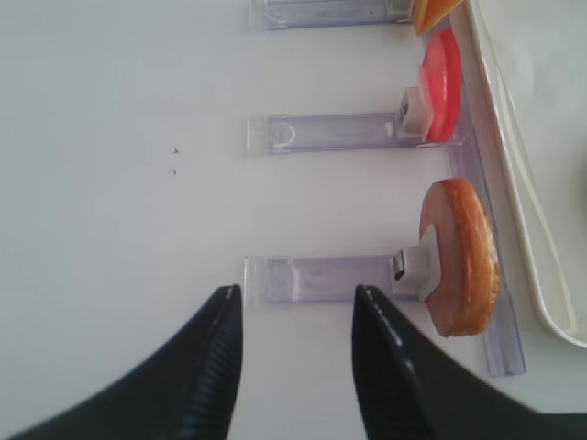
[request] How far is the point at 9,82 from me, looking through this camera?
[reply] 0.421m
[request] What depth would a depth sensor at the camera report for the point at 496,66?
[reply] 0.402m
[request] Give me the depth of the point at 346,260.
[reply] 0.335m
[request] how far away is the point at 151,373 from the camera in this shot
[reply] 0.076m
[request] camera to the point at 451,424 distance pls
[reply] 0.060m
[request] From this vantage point, how far off is the point at 38,215?
[reply] 0.362m
